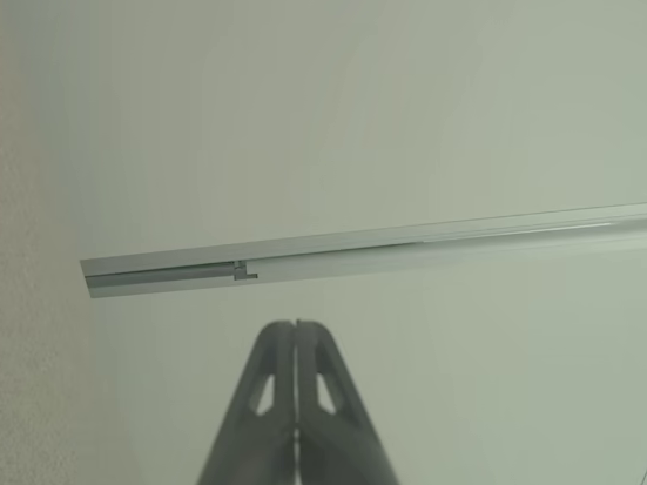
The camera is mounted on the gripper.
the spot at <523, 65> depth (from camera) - 55 centimeters
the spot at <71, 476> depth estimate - 35 centimeters
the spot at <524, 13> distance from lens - 53 centimeters
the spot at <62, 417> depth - 35 centimeters
